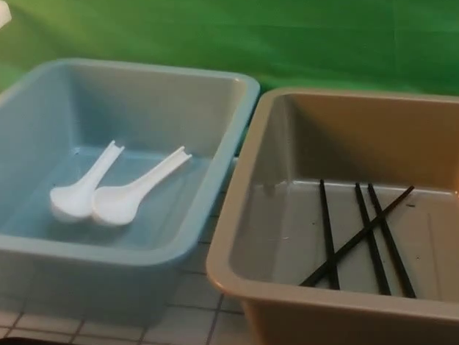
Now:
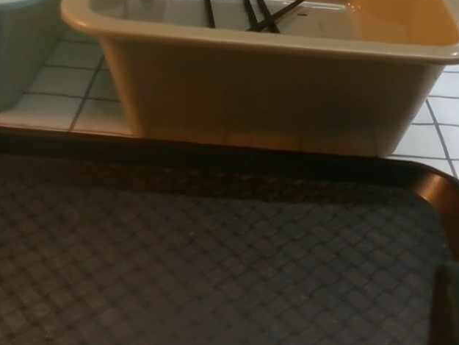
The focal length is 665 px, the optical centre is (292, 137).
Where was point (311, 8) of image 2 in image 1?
[420, 197]
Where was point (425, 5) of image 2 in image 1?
out of view
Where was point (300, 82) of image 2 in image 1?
[411, 333]
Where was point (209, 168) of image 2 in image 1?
out of view
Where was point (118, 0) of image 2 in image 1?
[249, 232]
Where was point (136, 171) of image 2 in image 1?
out of view
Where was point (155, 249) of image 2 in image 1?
out of view
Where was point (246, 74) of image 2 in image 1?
[362, 326]
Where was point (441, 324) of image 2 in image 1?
on the gripper
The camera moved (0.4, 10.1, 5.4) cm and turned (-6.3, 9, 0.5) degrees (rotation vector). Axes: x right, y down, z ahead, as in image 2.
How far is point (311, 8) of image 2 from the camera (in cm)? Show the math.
Same point in image 1: (420, 197)
Lens distortion: small
With the camera's turn undone = (420, 197) rotated by (6.3, -9, -0.5) degrees = (314, 123)
Disparity in y = 123 - 8 = 115 px
Pixels from centre = 123 - 137 = -14 px
Depth = (focal length · move down - pixels from centre · move ahead) / disparity = (665 · 10.1 - (-14) · 5.4) / 115 = (6716.5 - (-75.6)) / 115 = 6792.1 / 115 = 59.1 cm
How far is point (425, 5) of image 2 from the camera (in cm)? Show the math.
Same point in image 1: out of view, so can't triangulate
Depth by eye ≈ 44.1 cm
